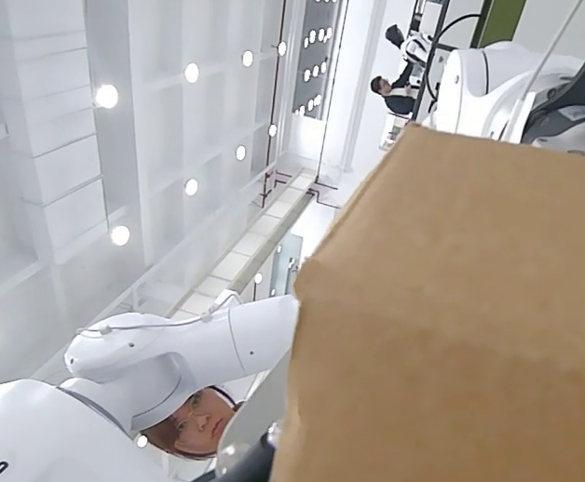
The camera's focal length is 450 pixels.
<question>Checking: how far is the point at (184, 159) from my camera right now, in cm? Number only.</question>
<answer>575.0</answer>
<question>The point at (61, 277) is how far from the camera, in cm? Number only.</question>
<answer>451.4</answer>
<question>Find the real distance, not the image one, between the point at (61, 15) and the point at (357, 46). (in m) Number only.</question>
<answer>3.781</answer>
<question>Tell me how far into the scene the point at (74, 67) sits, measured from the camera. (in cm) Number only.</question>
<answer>445.4</answer>
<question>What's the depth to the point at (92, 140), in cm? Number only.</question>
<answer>473.0</answer>
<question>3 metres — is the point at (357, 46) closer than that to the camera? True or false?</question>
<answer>false</answer>
